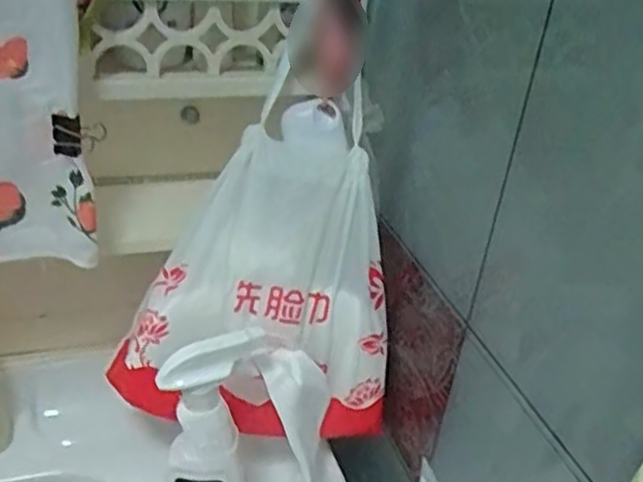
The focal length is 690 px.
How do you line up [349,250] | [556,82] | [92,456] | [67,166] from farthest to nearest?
[92,456] > [556,82] > [349,250] > [67,166]

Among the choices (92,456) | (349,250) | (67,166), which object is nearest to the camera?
(67,166)

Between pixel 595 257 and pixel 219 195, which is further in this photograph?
pixel 595 257

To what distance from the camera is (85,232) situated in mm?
575

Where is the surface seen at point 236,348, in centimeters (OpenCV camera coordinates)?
(-6.8, 8.7, 55.5)

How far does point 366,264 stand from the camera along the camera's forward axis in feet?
2.10

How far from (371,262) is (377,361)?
10.1 cm

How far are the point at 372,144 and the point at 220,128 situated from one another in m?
0.20

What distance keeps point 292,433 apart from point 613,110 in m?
0.47

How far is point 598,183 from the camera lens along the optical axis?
730mm

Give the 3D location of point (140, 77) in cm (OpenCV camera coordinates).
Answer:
(-15.4, -13.9, 58.5)

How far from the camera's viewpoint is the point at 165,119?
2.214 ft

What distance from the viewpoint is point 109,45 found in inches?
22.26

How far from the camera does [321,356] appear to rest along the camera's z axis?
661 mm

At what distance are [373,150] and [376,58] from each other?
8.4 centimetres

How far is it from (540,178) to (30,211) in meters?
0.49

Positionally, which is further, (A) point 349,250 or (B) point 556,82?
(B) point 556,82

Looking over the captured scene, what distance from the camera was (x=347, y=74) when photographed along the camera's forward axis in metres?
0.63

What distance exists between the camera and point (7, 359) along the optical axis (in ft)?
2.53

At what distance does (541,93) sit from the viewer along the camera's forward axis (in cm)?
68.7

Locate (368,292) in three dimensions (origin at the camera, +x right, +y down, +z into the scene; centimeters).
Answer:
(4.4, 4.8, 64.8)

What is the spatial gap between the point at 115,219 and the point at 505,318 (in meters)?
0.41
